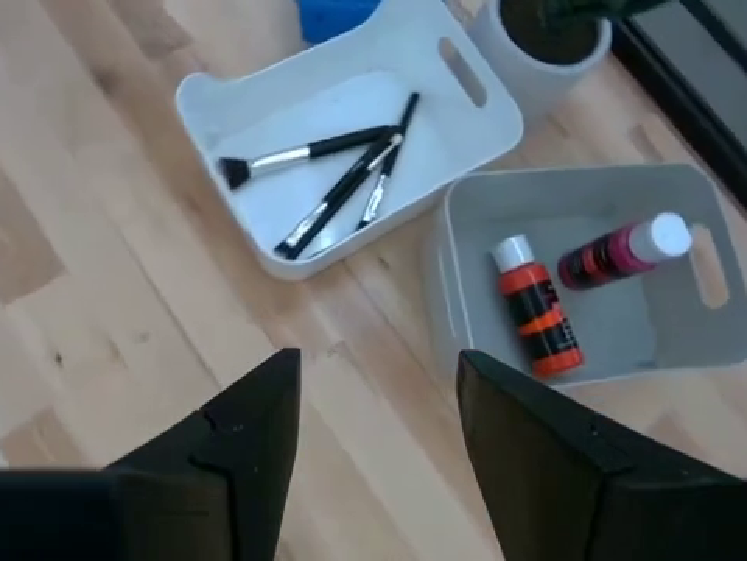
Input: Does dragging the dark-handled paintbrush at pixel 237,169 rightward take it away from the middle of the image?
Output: No.
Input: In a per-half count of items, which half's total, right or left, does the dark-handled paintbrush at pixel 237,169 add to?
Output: Left.
